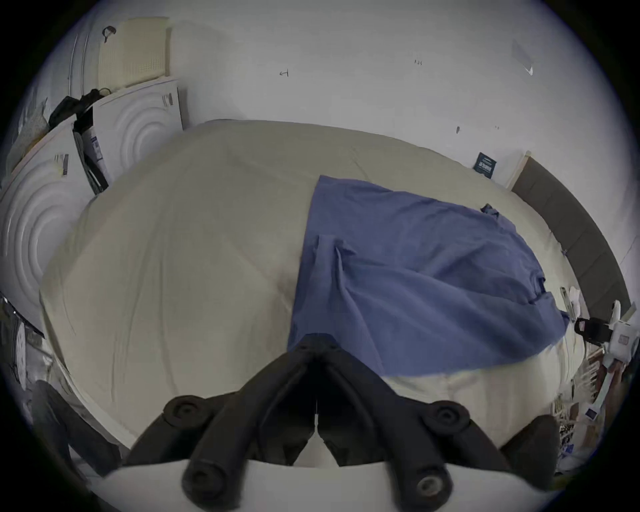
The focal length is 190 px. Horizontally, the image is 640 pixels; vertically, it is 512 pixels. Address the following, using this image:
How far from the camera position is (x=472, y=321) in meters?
0.187

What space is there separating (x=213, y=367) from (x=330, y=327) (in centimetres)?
12.5

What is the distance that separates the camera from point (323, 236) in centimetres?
25.6

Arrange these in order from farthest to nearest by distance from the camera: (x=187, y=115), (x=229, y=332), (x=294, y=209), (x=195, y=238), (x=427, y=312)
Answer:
1. (x=187, y=115)
2. (x=294, y=209)
3. (x=195, y=238)
4. (x=427, y=312)
5. (x=229, y=332)

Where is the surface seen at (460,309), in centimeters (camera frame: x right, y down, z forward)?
(18.3, 6.9, 19.7)

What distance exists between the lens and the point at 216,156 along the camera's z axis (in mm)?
417

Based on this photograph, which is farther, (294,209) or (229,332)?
(294,209)

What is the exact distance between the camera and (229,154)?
0.428 meters

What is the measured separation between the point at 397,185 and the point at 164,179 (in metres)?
0.569

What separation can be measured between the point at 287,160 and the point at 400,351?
0.441 metres

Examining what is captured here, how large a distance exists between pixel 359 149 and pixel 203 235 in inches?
20.90

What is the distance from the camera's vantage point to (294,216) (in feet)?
0.918

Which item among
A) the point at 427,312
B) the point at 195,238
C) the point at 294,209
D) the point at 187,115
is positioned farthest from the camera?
the point at 187,115

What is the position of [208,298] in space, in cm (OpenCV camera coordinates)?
(-12.7, 4.7, 18.7)

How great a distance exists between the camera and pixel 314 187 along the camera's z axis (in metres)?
0.340

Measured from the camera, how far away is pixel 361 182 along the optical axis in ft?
1.171

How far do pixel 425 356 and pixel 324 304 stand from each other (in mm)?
129

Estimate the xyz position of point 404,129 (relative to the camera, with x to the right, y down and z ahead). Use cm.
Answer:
(44.6, -68.2, 79.7)

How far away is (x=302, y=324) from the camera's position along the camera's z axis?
0.591 ft

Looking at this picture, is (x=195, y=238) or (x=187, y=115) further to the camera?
(x=187, y=115)

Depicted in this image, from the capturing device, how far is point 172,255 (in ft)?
0.703

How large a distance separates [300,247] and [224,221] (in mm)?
129

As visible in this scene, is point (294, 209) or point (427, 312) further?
point (294, 209)
